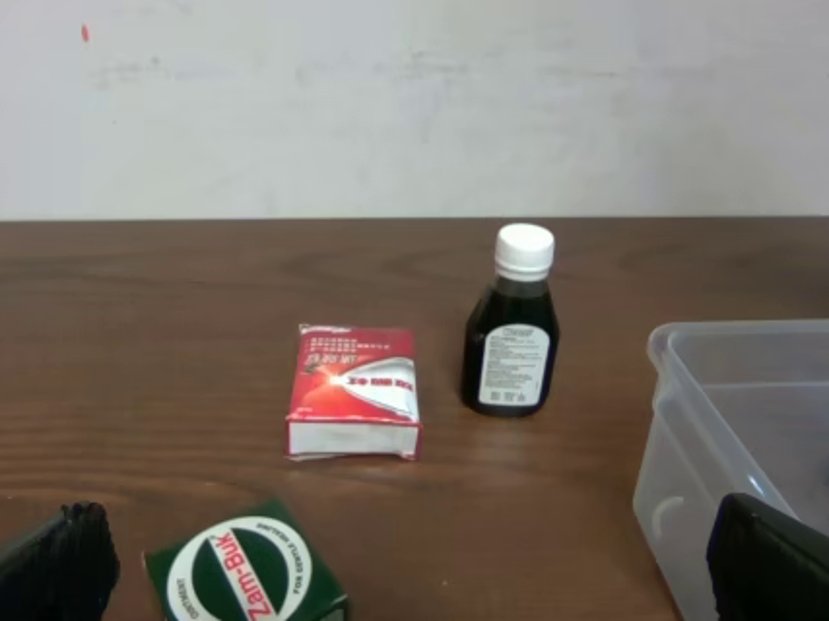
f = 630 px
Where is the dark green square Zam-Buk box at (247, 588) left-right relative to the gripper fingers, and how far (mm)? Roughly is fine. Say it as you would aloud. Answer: fifty-seven millimetres left
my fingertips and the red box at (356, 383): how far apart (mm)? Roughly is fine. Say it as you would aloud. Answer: two hundred forty-eight millimetres
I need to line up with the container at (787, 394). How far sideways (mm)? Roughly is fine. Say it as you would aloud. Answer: one hundred seventy-eight millimetres right
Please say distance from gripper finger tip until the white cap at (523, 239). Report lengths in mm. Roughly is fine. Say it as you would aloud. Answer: two hundred fifty-one millimetres
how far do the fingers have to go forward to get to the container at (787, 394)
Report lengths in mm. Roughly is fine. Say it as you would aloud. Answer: one hundred sixty-nine millimetres
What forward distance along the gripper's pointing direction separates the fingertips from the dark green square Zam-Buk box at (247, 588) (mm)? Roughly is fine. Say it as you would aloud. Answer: ninety-eight millimetres
